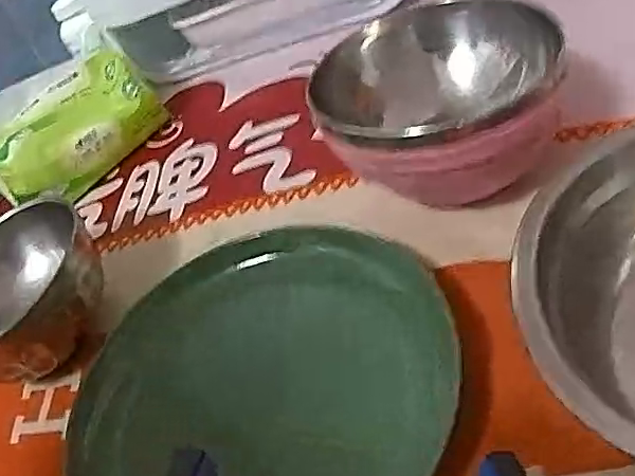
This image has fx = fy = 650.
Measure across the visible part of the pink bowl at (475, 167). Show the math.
Actual span ≈ 8.9 cm
Opposite edges: (352, 169), (552, 144)
Apparent span = √((552 - 352)² + (169 - 144)²) = 202 px
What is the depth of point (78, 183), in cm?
43.0
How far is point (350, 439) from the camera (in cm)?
24.0
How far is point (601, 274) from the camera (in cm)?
22.8
